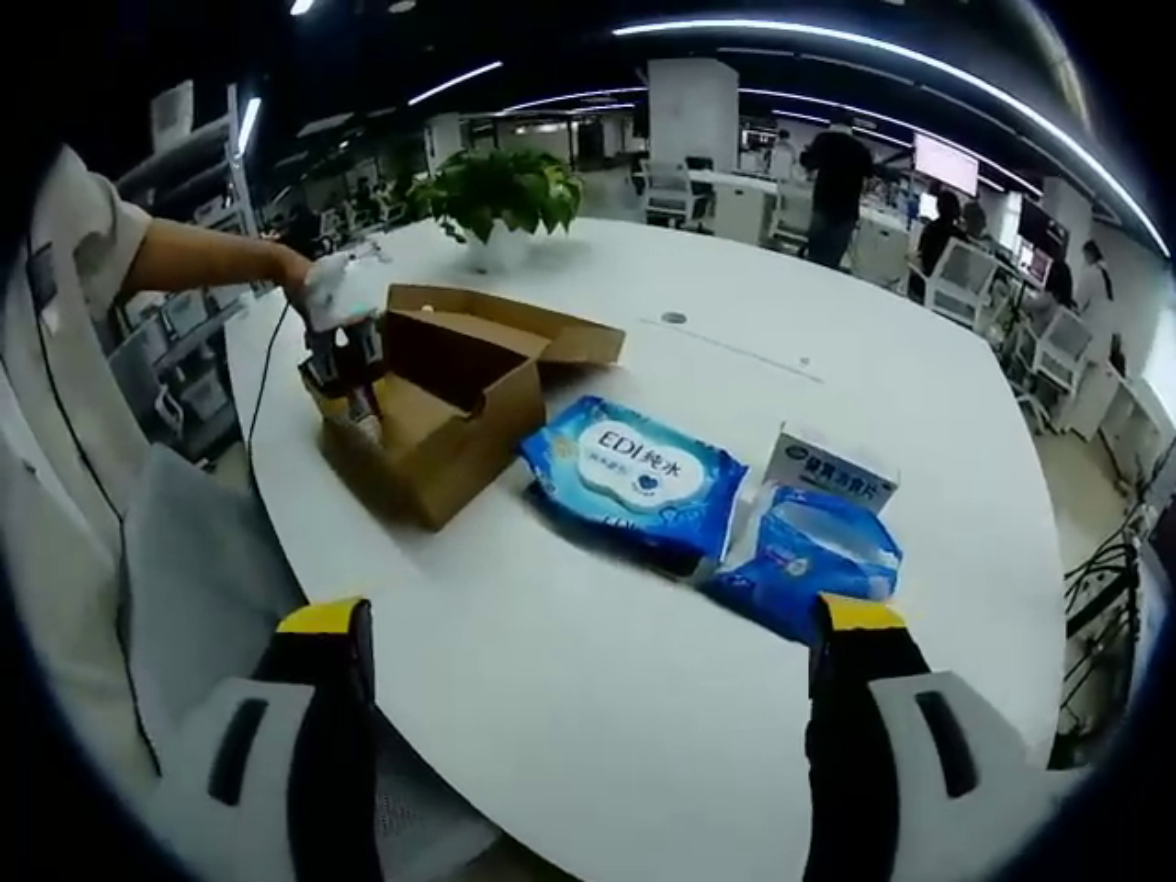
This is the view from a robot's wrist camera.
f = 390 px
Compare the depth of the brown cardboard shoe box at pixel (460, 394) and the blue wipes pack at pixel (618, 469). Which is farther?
the brown cardboard shoe box

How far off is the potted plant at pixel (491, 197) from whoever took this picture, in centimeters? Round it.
65 centimeters

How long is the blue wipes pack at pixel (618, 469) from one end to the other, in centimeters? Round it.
17 centimeters

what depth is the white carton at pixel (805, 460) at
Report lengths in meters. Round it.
0.29 meters

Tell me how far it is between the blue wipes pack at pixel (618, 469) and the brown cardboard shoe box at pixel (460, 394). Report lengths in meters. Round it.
0.24 meters

